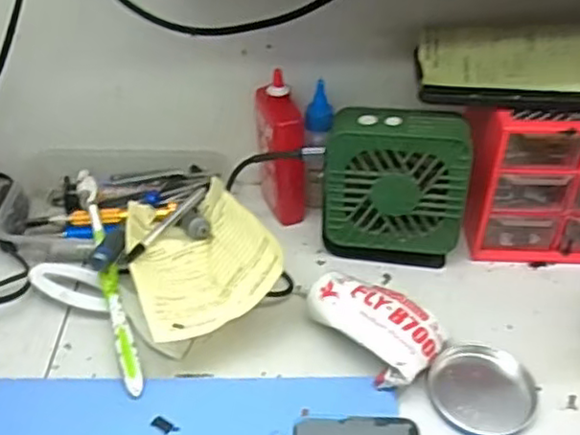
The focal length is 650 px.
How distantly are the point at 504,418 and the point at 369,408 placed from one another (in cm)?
8.2

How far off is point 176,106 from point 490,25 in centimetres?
24.7

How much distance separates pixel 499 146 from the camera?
43.8 centimetres

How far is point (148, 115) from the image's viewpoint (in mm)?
535

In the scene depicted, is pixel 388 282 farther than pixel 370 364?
Yes

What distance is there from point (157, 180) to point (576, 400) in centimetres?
35.0

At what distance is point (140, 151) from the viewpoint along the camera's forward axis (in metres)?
0.550

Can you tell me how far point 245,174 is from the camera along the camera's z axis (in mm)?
580

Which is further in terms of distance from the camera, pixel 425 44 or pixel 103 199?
pixel 103 199

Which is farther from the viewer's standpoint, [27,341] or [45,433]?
[27,341]

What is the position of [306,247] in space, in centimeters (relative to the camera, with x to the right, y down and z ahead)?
(1.3, 2.4, 52.0)

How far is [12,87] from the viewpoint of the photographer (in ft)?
1.717

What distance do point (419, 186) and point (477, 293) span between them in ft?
0.309

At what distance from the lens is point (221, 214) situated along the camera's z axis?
0.459 m

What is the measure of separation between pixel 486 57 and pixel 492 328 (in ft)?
0.615

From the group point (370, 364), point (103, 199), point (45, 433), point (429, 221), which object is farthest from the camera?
point (103, 199)

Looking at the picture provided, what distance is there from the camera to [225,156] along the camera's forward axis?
1.772ft

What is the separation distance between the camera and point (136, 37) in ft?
1.665

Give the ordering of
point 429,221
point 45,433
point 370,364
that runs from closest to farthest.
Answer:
1. point 45,433
2. point 370,364
3. point 429,221

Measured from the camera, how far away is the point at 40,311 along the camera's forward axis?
465 millimetres

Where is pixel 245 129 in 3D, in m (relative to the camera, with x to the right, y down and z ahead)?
(-0.036, -0.071, 0.530)

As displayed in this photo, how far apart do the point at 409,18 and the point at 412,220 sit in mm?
150

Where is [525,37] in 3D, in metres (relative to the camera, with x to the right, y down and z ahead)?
(0.164, -0.125, 0.459)
